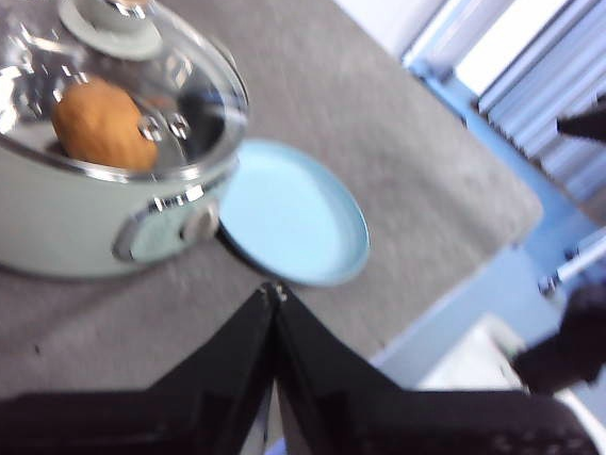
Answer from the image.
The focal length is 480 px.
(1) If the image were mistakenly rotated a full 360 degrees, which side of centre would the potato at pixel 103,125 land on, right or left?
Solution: left
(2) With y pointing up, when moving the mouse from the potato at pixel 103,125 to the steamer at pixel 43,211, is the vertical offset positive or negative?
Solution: negative
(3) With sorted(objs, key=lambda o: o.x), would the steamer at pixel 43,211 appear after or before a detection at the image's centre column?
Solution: before
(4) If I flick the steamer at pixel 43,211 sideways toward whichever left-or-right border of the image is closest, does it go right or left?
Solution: left
